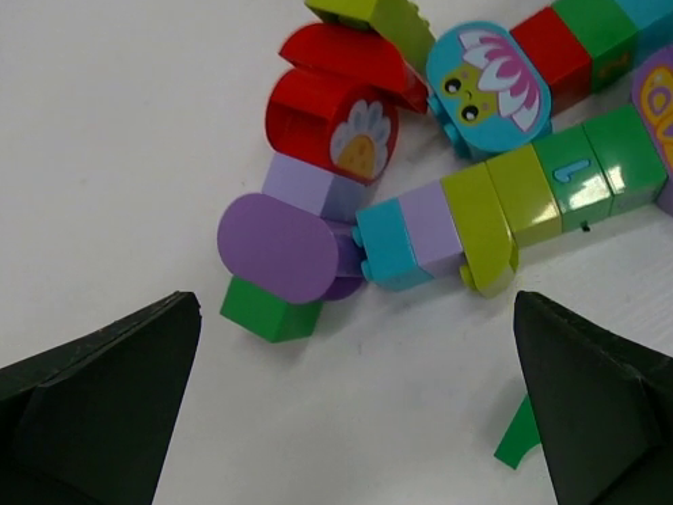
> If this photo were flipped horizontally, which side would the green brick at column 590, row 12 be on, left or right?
Left
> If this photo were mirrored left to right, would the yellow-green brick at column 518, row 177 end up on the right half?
No
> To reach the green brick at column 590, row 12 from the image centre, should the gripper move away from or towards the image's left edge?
Away from
